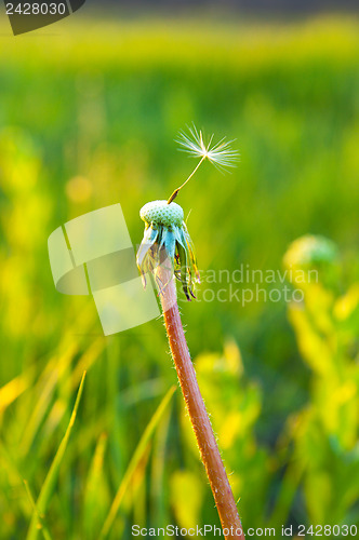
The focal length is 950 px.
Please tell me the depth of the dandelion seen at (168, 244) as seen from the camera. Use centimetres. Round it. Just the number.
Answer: 16
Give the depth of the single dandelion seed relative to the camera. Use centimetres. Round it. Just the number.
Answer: 18
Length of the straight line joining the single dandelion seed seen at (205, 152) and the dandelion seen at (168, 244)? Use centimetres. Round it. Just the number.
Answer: 3
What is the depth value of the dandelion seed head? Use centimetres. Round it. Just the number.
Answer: 15
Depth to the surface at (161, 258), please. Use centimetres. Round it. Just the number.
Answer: 16
